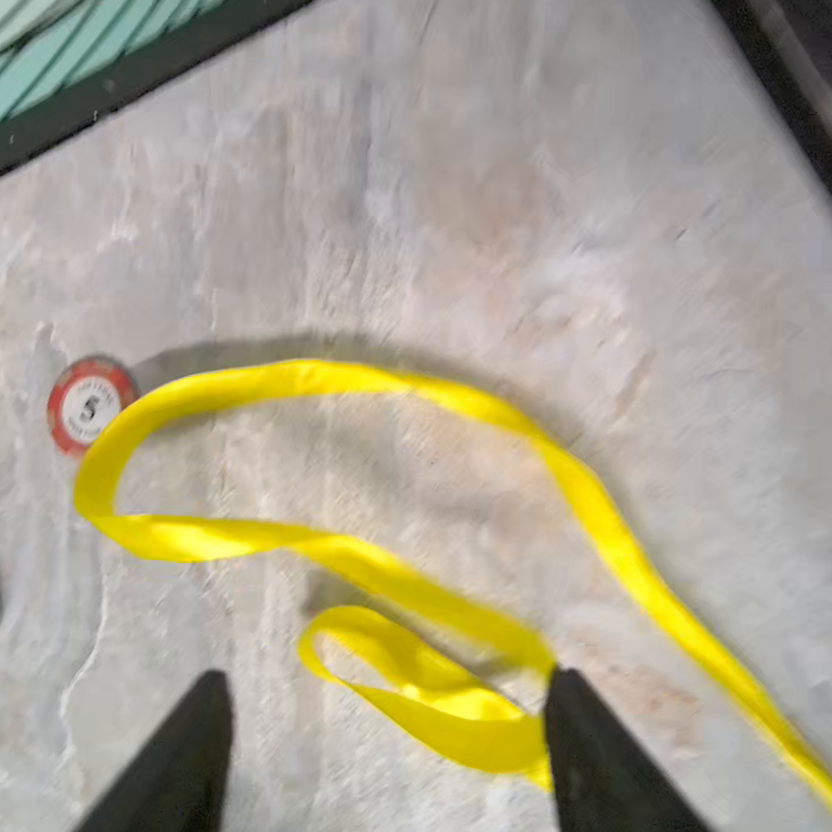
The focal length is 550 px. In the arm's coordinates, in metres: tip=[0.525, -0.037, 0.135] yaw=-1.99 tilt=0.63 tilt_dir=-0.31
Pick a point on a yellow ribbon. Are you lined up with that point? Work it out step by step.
Yellow ribbon: at (338, 546)
Going straight down, the gripper lands at: (402, 578)
Gap right in the image ~ -0.025 m
Gap up in the image ~ 0.011 m
Image right, in the arm's axes = (cos(yaw), sin(yaw)) = (cos(-1.99), sin(-1.99)) = (-0.407, -0.913)
Image up, in the arm's axes = (-sin(yaw), cos(yaw)) = (0.913, -0.407)
Move = gap right * image right + gap up * image up = -0.025 * (-0.407, -0.913) + 0.011 * (0.913, -0.407) = (0.020, 0.018) m
Goal = tip + move = (0.525, -0.037) + (0.020, 0.018) = (0.545, -0.019) m
Length of the move = sqrt(0.020**2 + 0.018**2) = 0.027 m
Lined up (within 0.02 m)? 0.027 >= 0.02, so no
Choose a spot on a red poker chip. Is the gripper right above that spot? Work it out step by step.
Red poker chip: at (89, 407)
Going straight down, the gripper lands at: (402, 578)
Gap right in the image ~ -0.137 m
Gap up in the image ~ 0.064 m
Image right, in the arm's axes = (cos(yaw), sin(yaw)) = (cos(-1.99), sin(-1.99)) = (-0.407, -0.913)
Image up, in the arm's axes = (-sin(yaw), cos(yaw)) = (0.913, -0.407)
Move = gap right * image right + gap up * image up = -0.137 * (-0.407, -0.913) + 0.064 * (0.913, -0.407) = (0.114, 0.099) m
Goal = tip + move = (0.525, -0.037) + (0.114, 0.099) = (0.639, 0.062) m
Length of the move = sqrt(0.114**2 + 0.099**2) = 0.151 m
Lined up (within 0.02 m)? 0.151 >= 0.02, so no
